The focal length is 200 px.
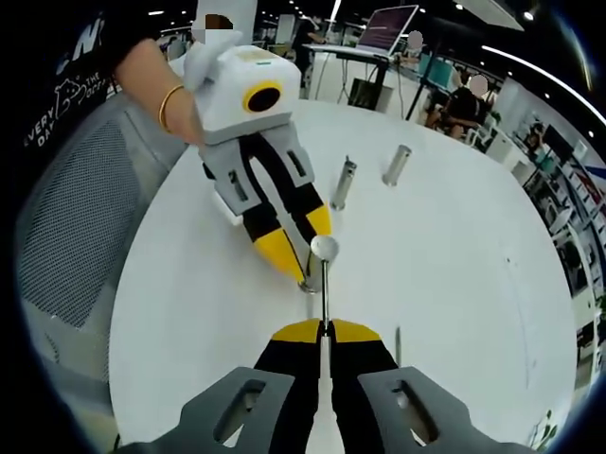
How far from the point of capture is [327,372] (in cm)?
13.5

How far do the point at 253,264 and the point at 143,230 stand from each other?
0.154m

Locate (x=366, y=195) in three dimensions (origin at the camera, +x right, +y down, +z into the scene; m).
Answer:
(0.069, -0.048, 0.261)

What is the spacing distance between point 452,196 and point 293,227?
29.9 centimetres

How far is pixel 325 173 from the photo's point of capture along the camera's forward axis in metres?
0.274

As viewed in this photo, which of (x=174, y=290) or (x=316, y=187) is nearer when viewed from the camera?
(x=174, y=290)

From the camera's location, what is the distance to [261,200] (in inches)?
5.48

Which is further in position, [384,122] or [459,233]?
[384,122]

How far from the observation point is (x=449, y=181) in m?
0.336

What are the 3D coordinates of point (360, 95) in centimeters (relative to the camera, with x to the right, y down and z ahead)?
(50.1, -152.8, 183.6)

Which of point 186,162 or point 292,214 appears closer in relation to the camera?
point 292,214

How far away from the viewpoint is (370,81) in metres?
1.621

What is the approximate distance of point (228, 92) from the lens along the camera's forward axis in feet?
0.281

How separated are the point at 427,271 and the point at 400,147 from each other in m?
0.166

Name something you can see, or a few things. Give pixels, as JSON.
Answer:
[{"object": "cotter pin", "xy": [323, 298]}]

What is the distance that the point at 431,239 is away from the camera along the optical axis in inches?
9.23

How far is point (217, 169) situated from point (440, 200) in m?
0.327

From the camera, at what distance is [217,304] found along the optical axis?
0.503 feet
